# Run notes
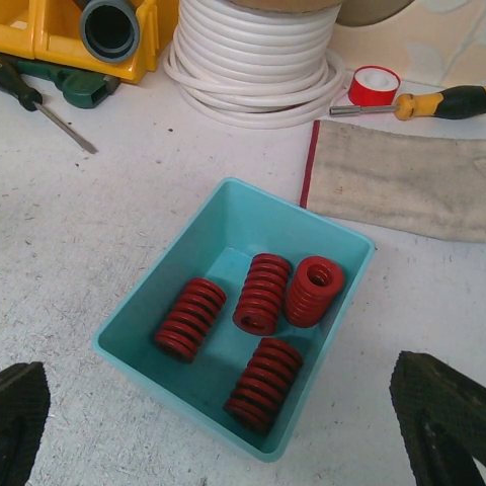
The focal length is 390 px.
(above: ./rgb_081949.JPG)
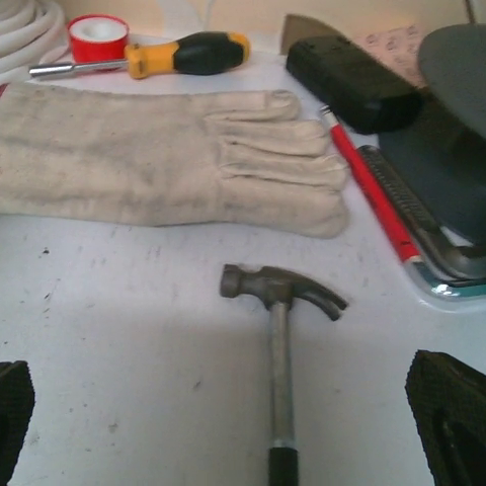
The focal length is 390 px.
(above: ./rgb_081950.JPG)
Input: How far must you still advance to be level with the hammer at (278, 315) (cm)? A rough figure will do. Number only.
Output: 9
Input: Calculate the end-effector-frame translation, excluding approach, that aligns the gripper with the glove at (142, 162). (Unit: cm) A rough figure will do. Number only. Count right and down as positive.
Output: [-4, -1]
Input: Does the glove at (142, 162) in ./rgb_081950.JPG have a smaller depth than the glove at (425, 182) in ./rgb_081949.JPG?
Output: Yep.
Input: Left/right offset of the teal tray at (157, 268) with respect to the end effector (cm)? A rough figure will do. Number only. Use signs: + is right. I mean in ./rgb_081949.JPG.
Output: -3
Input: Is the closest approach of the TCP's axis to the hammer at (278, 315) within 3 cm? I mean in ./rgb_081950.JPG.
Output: Nope.
